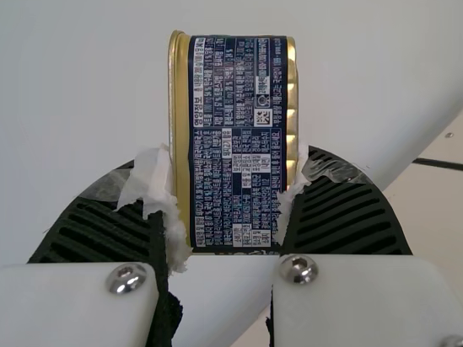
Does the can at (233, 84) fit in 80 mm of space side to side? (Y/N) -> Y
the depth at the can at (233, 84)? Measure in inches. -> The depth is 4.4 in.
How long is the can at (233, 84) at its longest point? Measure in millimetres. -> Roughly 76 mm.
